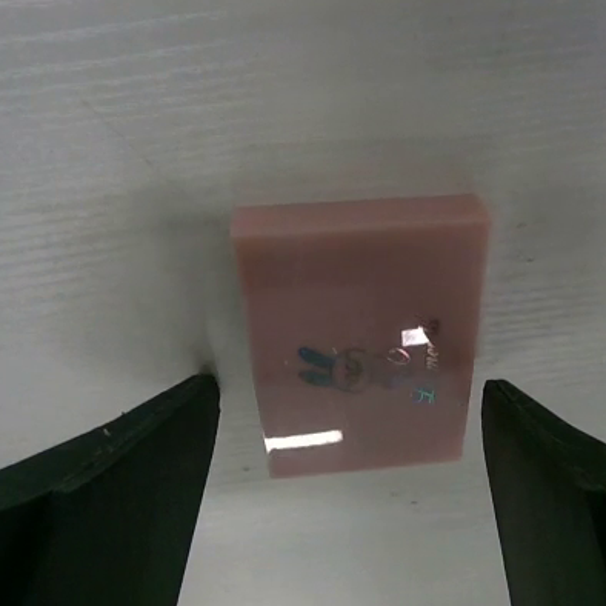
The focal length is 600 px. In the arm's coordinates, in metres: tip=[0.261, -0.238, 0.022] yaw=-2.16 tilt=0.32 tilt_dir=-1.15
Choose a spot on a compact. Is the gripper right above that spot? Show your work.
Compact: pixel (360, 334)
Where the gripper would land: (346, 388)
Gap right in the picture: about 0.002 m
Gap up in the picture: about 0.022 m
Picture right, in the arm's axes = (cos(yaw), sin(yaw)) = (cos(-2.16), sin(-2.16)) = (-0.556, -0.831)
Picture up, in the arm's axes = (-sin(yaw), cos(yaw)) = (0.831, -0.556)
Move = gap right * picture right + gap up * picture up = 0.002 * (-0.556, -0.831) + 0.022 * (0.831, -0.556) = (0.017, -0.014) m
Target = tip + move = (0.261, -0.238) + (0.017, -0.014) = (0.278, -0.252) m
Distance to move = sqrt(0.017^2 + (-0.014)^2) = 0.022 m
Lined up (within 0.02 m)? 0.022 >= 0.02, so no
